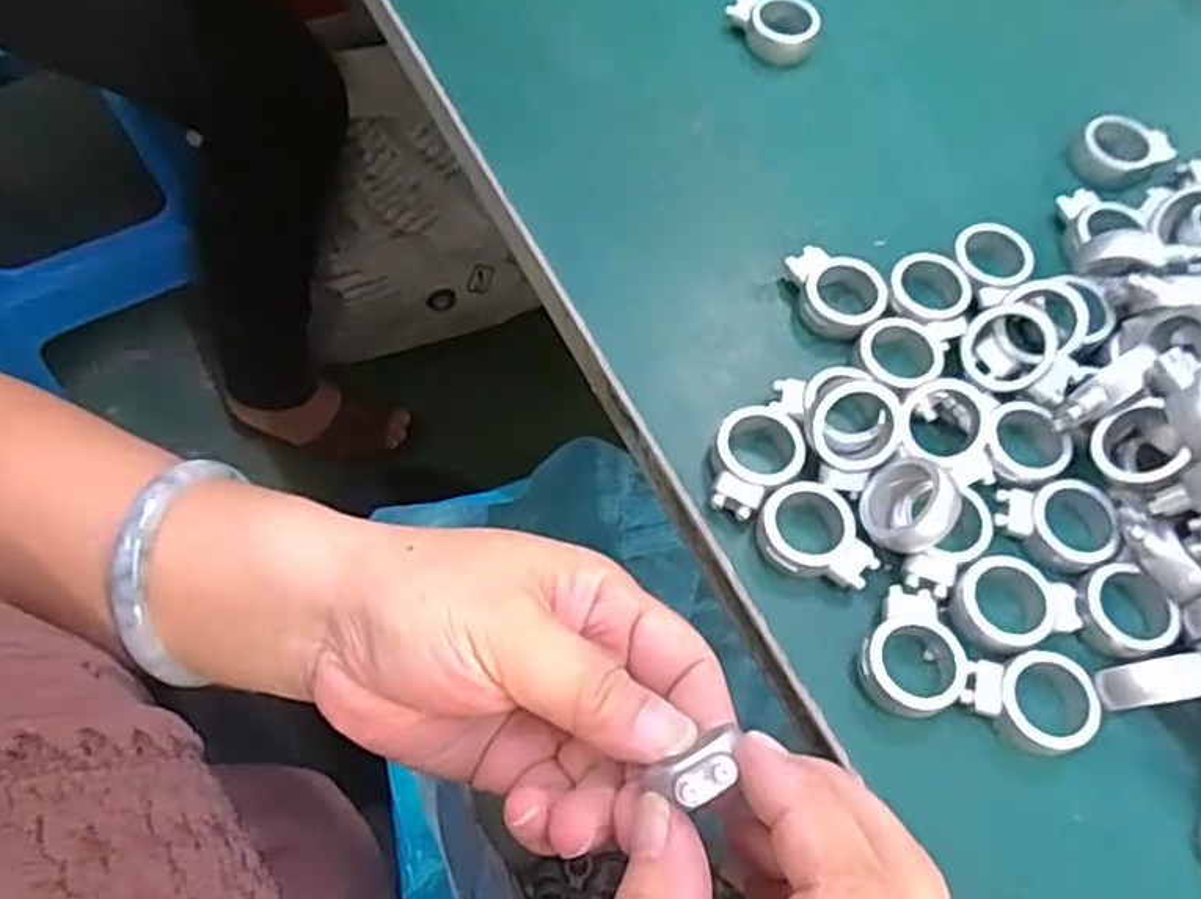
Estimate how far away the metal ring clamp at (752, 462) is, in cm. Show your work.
Edge pixels: (746, 406), (746, 522)
Physical size ≈ 3.3 cm
Apparent size = 522 − 406 = 116 px
Focal length ≈ 890 px
Depth = focal length × physical size ÷ apparent size = 890 × 3.3 ÷ 116 = 25.3 cm
